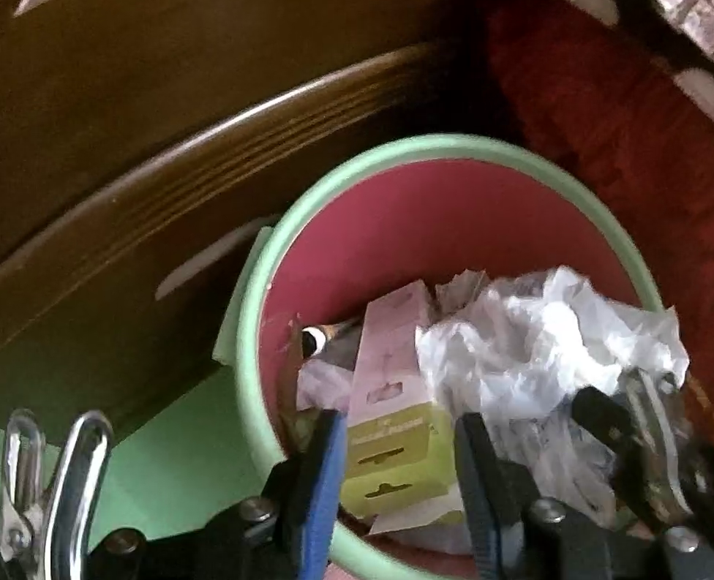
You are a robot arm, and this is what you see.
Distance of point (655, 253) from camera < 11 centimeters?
No.
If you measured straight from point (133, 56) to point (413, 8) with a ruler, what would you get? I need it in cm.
14.6
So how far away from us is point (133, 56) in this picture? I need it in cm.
12.6
